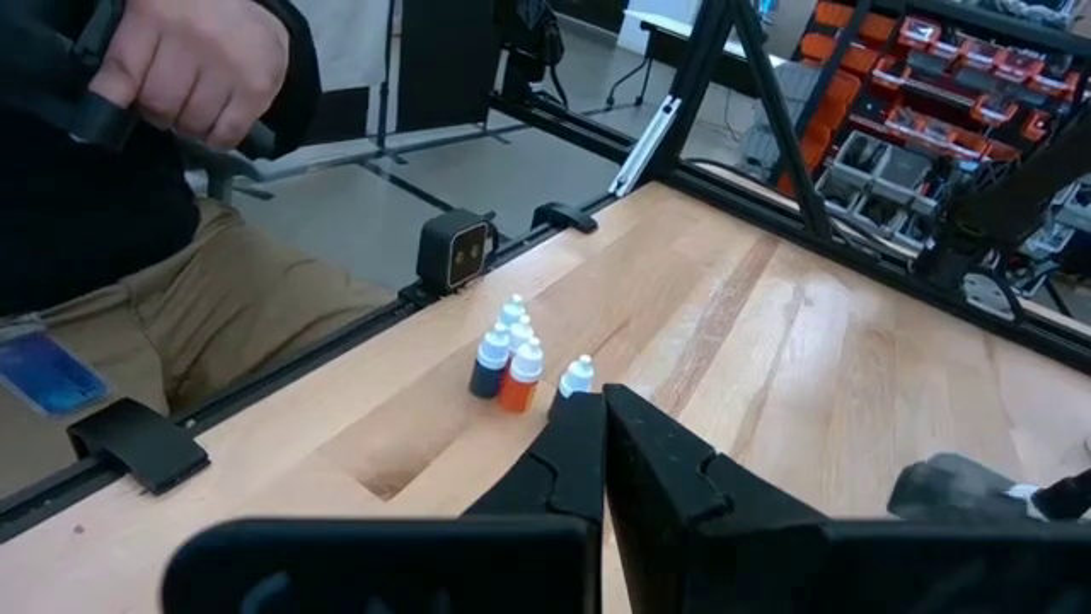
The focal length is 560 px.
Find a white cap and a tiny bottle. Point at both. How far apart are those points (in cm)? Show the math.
White cap: at (529, 357), depth ≈ 31.0 cm
Tiny bottle: at (490, 364), depth ≈ 31.6 cm
Gap in the image plane ≈ 2.3 cm
Depth gap = 31.6 - 31.0 = 0.6 cm
Straight-line distance = sqrt(gap in the image plane^2 + depth gap^2) = sqrt(2.3^2 + 0.6^2) = 2.4 cm
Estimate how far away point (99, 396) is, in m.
0.49
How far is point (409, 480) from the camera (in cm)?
27.2
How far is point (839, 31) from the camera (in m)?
2.21
